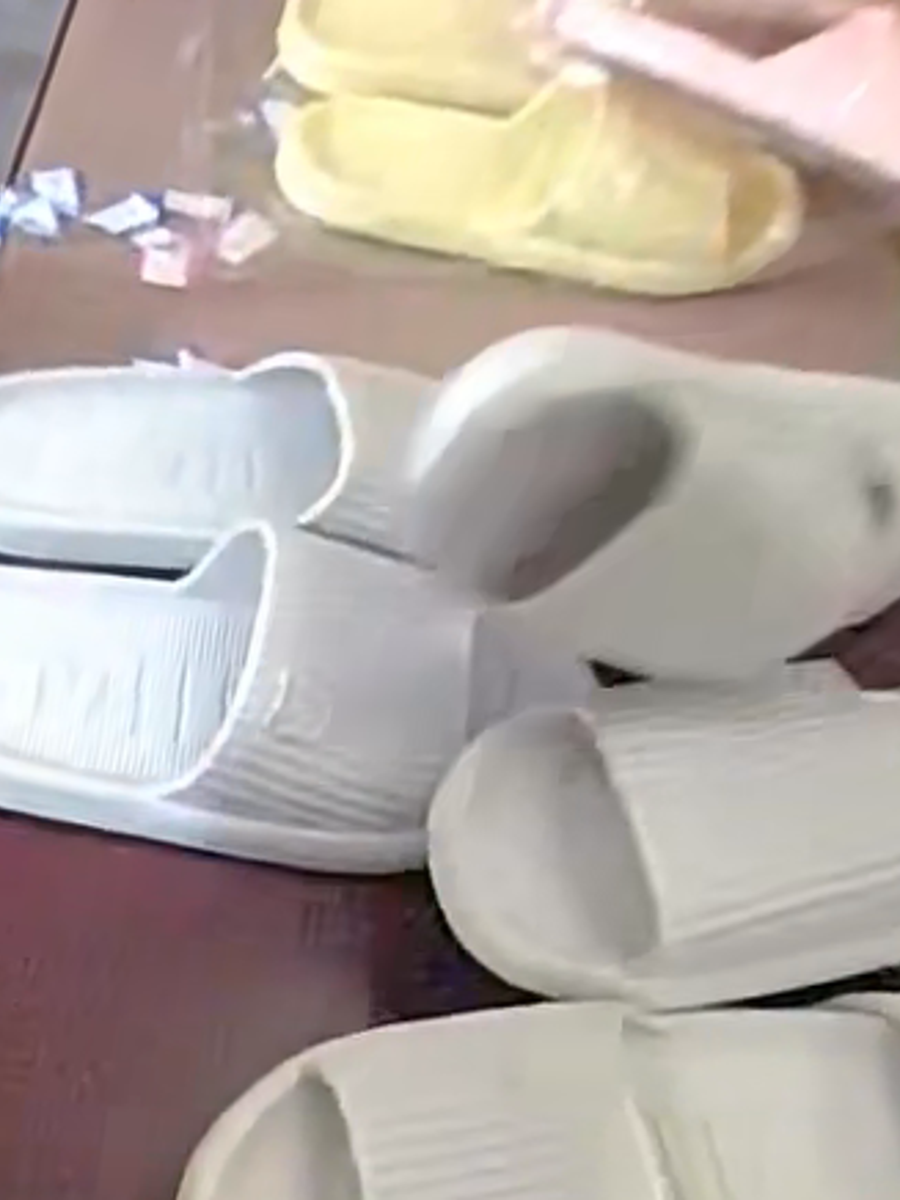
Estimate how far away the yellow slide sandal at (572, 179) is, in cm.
74.9
